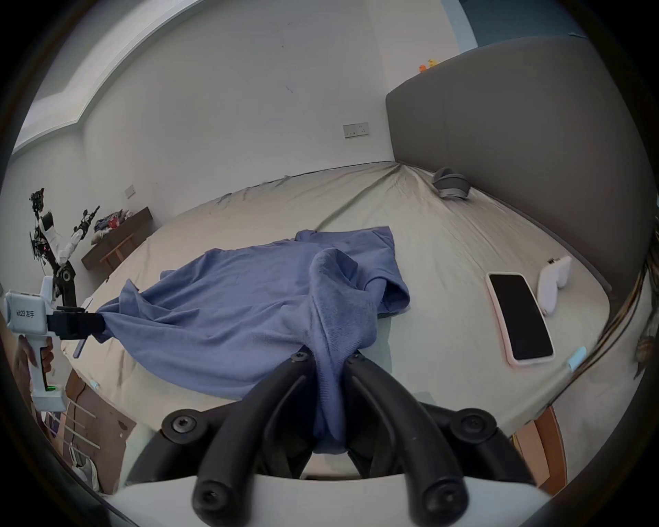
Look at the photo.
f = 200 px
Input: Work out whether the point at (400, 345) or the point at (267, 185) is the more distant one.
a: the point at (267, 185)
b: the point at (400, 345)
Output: a
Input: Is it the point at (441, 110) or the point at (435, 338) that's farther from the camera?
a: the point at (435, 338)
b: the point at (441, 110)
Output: b
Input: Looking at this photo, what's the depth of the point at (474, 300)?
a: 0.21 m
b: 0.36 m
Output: a
